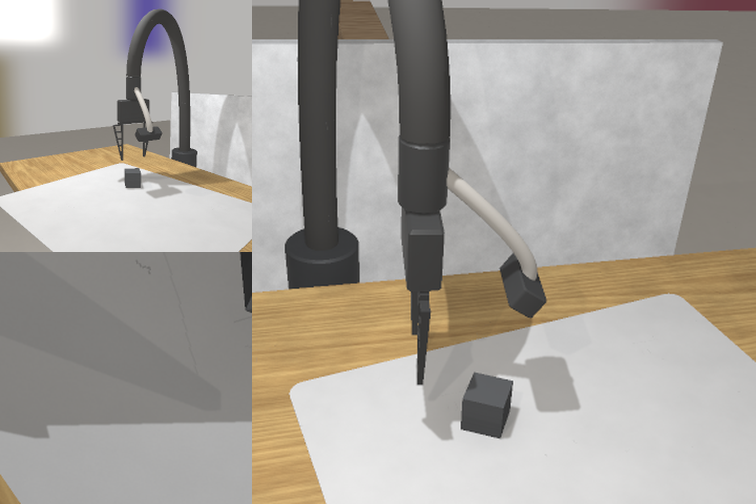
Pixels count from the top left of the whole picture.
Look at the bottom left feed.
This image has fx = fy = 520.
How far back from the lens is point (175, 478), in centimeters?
approx. 15.5 centimeters
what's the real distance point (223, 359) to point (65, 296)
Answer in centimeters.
approx. 4.2 centimeters
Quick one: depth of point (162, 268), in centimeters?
approx. 12.7 centimeters
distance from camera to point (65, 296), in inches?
approx. 5.3 inches
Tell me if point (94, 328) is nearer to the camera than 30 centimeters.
yes
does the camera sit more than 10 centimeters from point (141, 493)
yes
